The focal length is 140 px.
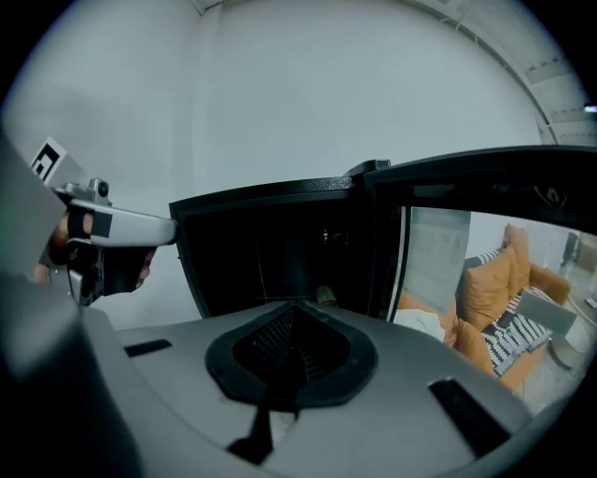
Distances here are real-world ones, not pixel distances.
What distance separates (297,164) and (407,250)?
0.488 meters

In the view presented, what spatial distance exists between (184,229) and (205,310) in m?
0.189

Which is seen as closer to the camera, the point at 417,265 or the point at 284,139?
the point at 417,265

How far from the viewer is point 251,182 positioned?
21.21 inches

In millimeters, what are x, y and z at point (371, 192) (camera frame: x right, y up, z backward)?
(89, 51, -155)

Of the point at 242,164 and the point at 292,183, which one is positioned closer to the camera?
the point at 292,183

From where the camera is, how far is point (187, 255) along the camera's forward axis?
9.38 inches

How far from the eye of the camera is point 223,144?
0.499 meters

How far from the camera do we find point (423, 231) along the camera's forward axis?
122 millimetres

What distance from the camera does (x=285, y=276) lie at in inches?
22.07

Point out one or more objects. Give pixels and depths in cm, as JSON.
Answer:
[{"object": "matt black boxy fridge", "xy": [271, 253], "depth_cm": 53.8}]

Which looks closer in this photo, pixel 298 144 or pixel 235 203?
pixel 235 203

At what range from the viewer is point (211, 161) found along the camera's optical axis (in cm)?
51.8

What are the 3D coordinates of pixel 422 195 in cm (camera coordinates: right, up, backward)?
(11.5, 3.7, -10.3)

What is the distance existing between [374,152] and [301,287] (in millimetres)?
623

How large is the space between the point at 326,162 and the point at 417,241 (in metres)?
0.468

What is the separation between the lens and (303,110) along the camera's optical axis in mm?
452

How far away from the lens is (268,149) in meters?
0.502
